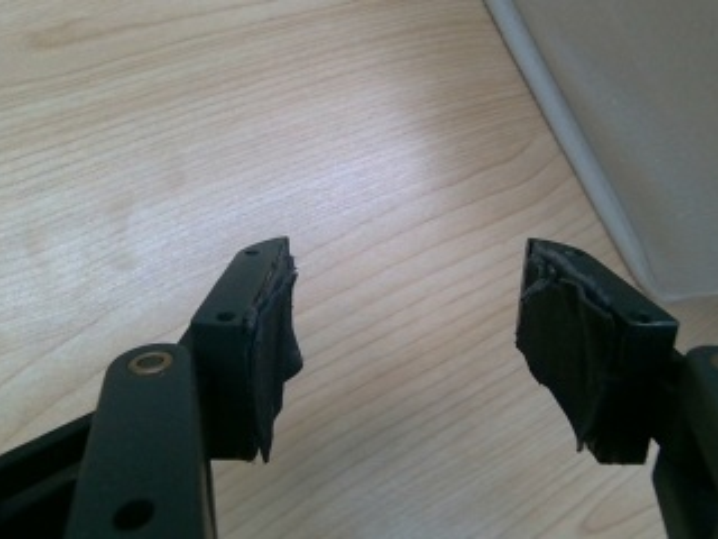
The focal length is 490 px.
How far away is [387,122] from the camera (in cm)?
17.5

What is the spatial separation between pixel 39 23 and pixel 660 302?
9.29 inches

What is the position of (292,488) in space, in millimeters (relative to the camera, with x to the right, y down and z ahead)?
(-20, 67, 149)

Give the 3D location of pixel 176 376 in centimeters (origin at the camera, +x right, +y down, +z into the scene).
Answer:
(-2.6, 1.5, 6.8)

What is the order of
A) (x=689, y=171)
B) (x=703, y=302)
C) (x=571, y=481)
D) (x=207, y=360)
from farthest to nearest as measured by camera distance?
(x=703, y=302), (x=571, y=481), (x=689, y=171), (x=207, y=360)

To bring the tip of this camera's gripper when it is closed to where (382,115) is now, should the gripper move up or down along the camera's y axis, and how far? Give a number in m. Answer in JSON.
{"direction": "up", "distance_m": 0.063}

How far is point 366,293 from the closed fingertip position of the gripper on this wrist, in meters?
0.05

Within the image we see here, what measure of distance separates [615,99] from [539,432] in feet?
0.37

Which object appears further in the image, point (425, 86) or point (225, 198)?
point (425, 86)

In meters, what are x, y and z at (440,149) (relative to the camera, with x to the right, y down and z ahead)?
(0.030, -0.044, 0.177)

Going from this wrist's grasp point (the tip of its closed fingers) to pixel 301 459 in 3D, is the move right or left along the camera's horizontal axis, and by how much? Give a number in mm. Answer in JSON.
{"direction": "left", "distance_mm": 27}

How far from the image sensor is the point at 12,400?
5.45 inches

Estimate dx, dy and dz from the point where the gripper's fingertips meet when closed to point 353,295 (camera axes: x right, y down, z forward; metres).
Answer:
(-0.012, 0.001, 0.049)

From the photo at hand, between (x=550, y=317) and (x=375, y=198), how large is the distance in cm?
8.9

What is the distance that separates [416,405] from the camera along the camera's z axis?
0.16 meters

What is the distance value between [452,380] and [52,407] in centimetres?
12.3

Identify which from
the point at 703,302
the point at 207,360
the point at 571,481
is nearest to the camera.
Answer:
the point at 207,360

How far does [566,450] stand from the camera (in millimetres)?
168

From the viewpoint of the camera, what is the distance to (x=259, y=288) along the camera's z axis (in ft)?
0.28

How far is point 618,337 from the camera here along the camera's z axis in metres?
0.07

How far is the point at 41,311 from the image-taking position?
144 millimetres

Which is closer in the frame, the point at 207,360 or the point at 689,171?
the point at 207,360

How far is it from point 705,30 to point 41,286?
0.20 metres

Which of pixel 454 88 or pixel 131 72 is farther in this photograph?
pixel 454 88

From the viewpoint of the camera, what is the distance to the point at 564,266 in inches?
3.58

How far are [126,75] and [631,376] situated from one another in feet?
0.55

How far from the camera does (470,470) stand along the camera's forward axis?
6.32 inches
